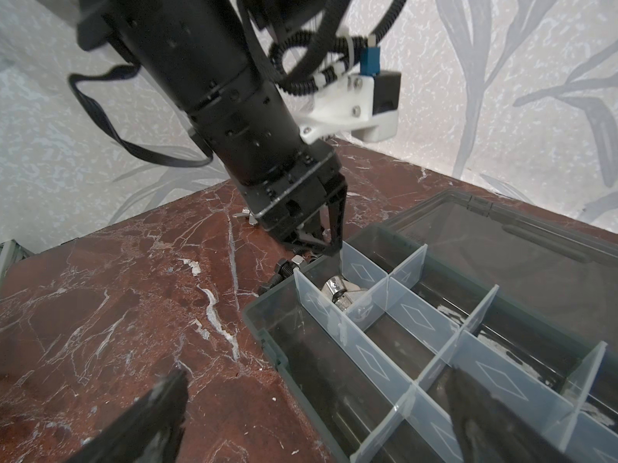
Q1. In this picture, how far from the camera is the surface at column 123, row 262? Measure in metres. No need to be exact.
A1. 0.41 metres

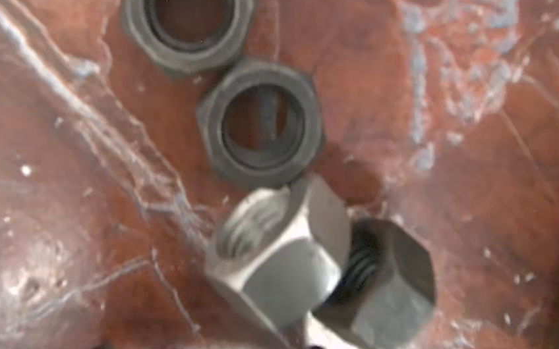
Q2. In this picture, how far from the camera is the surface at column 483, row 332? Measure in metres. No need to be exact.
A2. 0.11 metres

